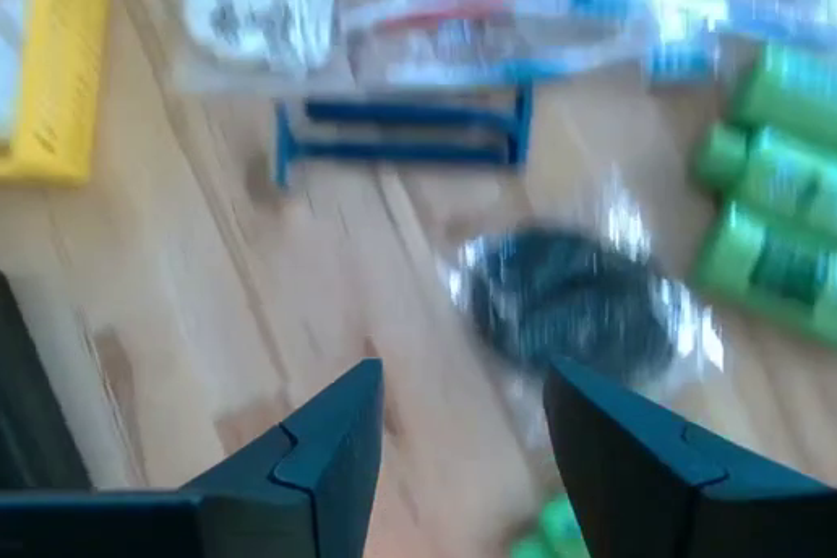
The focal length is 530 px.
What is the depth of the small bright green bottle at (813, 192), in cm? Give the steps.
True span: about 3.4 cm
Endpoints: (798, 226), (830, 155)
Span in the image = sqrt((830 - 798)^2 + (226 - 155)^2) = 78 px
Distance = focal length * true span / span in the image = 530 * 3.4 / 78 = 23.1 cm
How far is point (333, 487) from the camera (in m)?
0.066
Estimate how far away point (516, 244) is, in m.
0.252
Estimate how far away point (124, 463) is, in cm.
25.5
